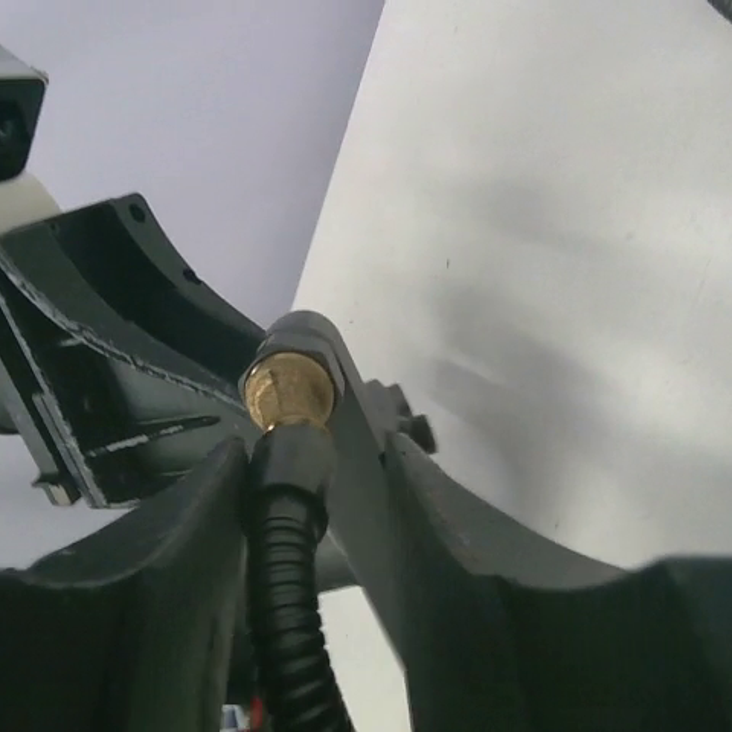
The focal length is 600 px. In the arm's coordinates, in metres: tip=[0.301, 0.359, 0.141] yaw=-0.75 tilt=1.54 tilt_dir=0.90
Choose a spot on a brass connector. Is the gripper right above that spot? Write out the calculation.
Brass connector: pixel (290, 389)
Where the gripper would land: (676, 515)
Gap right in the picture ≈ -0.004 m
Gap up in the picture ≈ 0.016 m
Picture right, in the arm's axes = (cos(yaw), sin(yaw)) = (cos(-0.75), sin(-0.75)) = (0.732, -0.682)
Picture up, in the arm's axes = (-sin(yaw), cos(yaw)) = (0.682, 0.732)
Move = gap right × picture right + gap up × picture up = -0.004 × (0.732, -0.682) + 0.016 × (0.682, 0.732) = (0.008, 0.014) m
New position = tip + move = (0.301, 0.359) + (0.008, 0.014) = (0.309, 0.373) m
Length of the move = √(0.008² + 0.014²) = 0.016 m
Lined up (within 0.02 m)? 0.016 < 0.02, so yes
